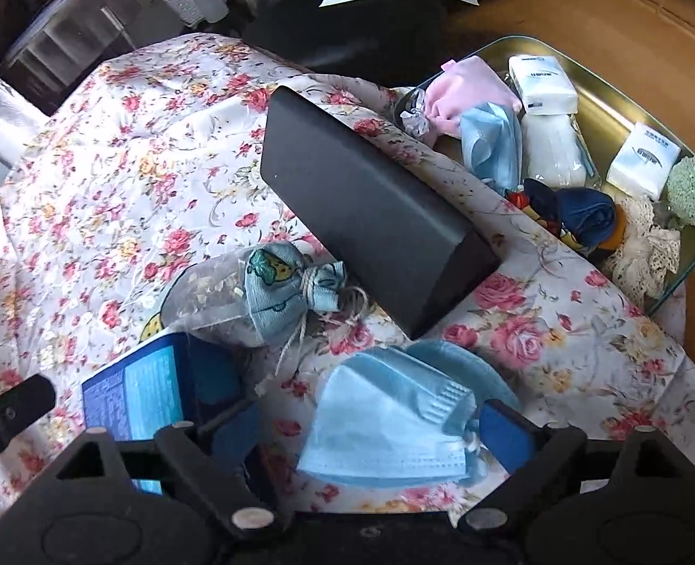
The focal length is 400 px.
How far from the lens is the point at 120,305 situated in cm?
28.0

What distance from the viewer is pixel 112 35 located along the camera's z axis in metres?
0.56

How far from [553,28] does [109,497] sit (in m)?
1.13

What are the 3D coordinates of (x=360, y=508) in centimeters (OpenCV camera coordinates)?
(0.5, 11.1, 17.4)

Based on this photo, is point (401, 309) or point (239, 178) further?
point (239, 178)

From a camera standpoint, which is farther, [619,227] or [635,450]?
[619,227]

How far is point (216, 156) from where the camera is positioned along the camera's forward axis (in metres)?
0.31

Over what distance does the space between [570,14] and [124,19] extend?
1.07m

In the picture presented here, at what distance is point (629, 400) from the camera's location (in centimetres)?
15.3

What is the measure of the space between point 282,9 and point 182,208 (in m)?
0.52

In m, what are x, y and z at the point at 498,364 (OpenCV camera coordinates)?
(0.073, 0.039, 0.180)

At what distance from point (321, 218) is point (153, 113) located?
305 mm

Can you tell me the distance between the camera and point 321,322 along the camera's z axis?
21.4 cm

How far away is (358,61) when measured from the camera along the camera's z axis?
490 millimetres

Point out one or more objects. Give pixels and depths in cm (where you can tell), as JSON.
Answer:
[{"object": "blue face mask", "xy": [394, 426]}, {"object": "flowery cloth", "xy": [96, 180], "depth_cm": 37.2}]

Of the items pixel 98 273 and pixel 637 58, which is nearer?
pixel 98 273

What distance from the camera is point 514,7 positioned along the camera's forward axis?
82.3cm

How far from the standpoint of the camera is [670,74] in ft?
2.01
